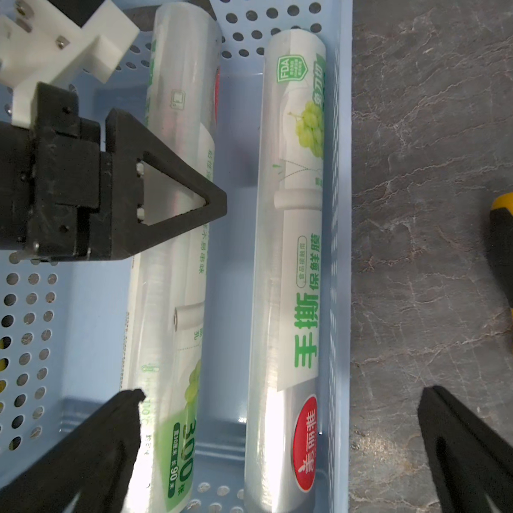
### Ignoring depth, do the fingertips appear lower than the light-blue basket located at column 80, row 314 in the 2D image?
yes

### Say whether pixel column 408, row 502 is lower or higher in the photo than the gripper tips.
lower

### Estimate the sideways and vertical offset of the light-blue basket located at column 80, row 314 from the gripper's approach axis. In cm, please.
left: 18.4 cm, down: 7.9 cm

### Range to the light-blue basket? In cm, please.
26.4 cm

